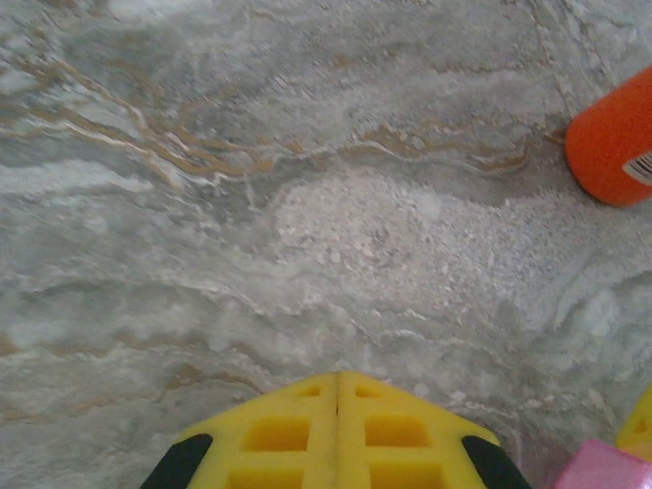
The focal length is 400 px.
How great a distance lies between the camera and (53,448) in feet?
0.368

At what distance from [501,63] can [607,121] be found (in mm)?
58

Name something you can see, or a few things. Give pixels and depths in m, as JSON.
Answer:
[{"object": "orange-red bottle", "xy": [616, 143], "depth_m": 0.170}]

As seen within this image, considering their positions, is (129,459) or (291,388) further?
(129,459)

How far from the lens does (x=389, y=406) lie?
72mm

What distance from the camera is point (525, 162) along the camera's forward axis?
0.616 ft

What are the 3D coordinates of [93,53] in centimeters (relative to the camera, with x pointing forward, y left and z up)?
(14.5, 8.7, 7.0)

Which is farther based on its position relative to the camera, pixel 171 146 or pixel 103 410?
pixel 171 146

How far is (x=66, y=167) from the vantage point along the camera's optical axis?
133 mm

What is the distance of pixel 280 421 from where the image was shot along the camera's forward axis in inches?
2.72

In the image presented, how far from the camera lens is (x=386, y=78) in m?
0.178

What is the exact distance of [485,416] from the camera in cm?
14.9

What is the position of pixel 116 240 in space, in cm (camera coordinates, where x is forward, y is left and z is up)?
(13.1, 7.1, 0.1)

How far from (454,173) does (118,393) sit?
0.496 ft

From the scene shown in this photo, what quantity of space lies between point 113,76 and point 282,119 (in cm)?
6.3

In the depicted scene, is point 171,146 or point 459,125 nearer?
point 171,146

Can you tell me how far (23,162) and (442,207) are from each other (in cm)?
15.3

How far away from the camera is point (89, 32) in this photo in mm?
147
